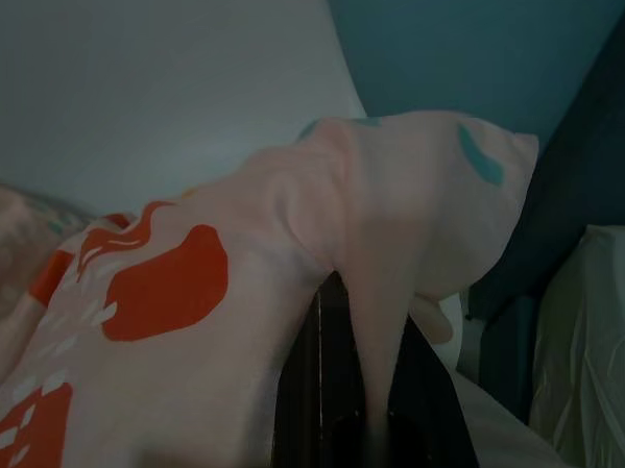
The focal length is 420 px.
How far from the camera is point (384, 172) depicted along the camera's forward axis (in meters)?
0.11

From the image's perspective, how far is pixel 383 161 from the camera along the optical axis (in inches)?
4.64

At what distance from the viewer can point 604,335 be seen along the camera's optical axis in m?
0.47

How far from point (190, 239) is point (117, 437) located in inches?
2.44

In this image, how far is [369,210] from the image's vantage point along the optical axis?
105mm

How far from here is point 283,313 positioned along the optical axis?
10.1cm

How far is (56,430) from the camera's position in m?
0.11

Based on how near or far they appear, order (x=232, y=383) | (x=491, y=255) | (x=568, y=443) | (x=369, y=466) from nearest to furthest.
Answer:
(x=369, y=466) → (x=232, y=383) → (x=491, y=255) → (x=568, y=443)

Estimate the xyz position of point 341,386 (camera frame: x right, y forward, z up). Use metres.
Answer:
(0.005, 0.070, -0.025)

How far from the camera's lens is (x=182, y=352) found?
0.334ft

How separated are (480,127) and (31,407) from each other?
167 millimetres

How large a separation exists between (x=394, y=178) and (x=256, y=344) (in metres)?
0.06

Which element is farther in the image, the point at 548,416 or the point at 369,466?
the point at 548,416

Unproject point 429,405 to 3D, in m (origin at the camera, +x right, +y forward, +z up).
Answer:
(0.019, 0.069, -0.028)

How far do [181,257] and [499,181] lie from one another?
0.10 meters

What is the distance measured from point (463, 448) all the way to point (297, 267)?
0.192 ft

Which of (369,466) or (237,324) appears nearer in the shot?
(369,466)

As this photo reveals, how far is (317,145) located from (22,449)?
0.387ft

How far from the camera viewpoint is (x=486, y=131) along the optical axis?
142mm

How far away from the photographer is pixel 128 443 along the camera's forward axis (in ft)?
0.30

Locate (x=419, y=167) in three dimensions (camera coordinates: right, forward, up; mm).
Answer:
(29, 114, 18)

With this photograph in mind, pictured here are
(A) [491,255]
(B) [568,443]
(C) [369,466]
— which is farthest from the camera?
(B) [568,443]

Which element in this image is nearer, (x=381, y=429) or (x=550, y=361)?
(x=381, y=429)
